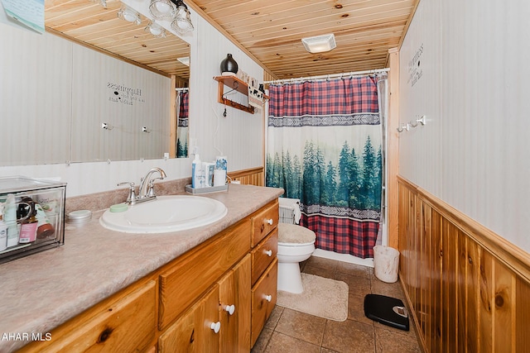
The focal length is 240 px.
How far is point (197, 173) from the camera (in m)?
1.533
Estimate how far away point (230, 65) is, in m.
1.871
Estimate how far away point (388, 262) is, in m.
2.148
